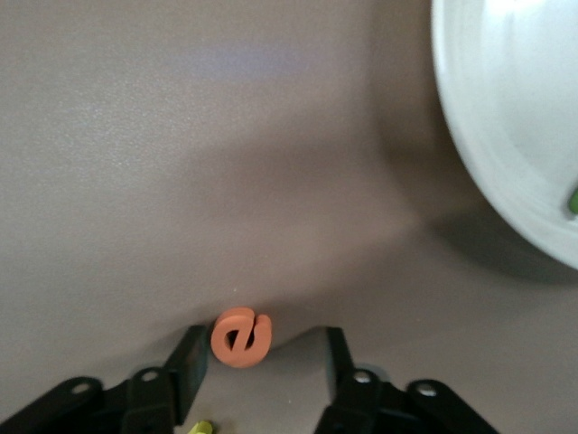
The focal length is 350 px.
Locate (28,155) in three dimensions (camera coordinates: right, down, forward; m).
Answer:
(-0.106, -0.025, 0.139)

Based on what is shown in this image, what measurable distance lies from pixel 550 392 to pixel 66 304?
0.756ft

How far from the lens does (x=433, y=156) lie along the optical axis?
0.14 metres

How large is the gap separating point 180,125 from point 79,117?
3.9 centimetres

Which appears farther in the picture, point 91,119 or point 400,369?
point 400,369

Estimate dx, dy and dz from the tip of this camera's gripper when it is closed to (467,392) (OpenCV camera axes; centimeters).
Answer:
(9.6, 2.5, 0.4)

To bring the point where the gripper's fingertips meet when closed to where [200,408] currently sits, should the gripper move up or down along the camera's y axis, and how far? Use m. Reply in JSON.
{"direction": "down", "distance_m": 0.030}

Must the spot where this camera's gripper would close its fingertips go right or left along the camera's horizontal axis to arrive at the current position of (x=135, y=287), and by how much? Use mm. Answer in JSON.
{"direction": "left", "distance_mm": 57}

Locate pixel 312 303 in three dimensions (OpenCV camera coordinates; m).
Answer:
(0.010, 0.038, 0.156)

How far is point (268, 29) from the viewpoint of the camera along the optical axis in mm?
132

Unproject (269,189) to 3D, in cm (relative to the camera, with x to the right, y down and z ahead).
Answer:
(-0.9, -1.2, 14.5)

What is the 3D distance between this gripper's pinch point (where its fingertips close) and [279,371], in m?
0.01

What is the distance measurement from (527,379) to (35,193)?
23.7cm

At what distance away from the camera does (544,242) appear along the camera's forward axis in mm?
126

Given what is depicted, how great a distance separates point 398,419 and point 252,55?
13.4 centimetres

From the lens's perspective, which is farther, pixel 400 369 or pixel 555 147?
pixel 400 369

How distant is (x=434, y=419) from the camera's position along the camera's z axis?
0.09 metres

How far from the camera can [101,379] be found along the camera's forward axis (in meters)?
0.16

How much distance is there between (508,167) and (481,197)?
16 millimetres

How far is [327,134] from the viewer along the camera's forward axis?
14.0 cm

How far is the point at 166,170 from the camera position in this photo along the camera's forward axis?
0.14 meters

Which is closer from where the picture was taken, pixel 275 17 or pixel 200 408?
pixel 275 17

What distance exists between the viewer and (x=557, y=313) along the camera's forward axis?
0.524 ft

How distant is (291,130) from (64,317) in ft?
0.42

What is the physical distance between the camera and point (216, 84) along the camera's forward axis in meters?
0.14
